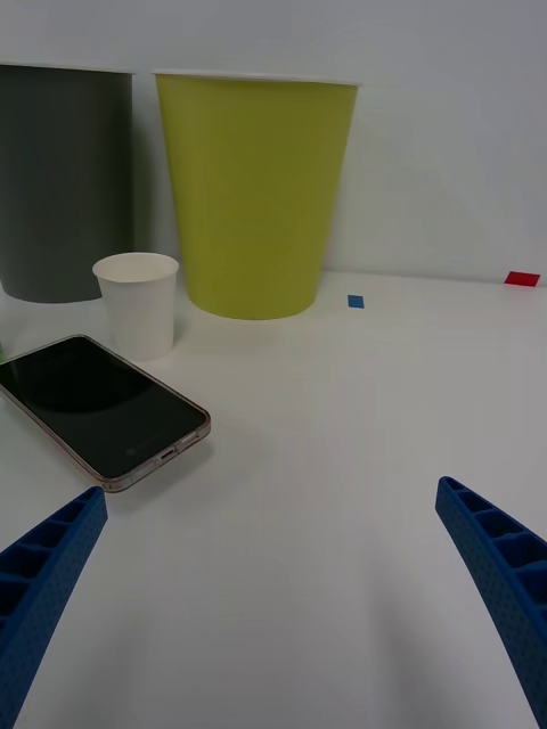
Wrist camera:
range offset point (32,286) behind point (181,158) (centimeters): 7.4
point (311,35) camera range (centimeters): 49.1
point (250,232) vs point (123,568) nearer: point (123,568)
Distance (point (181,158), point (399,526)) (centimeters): 36.6
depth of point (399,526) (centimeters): 26.8
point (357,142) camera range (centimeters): 54.8
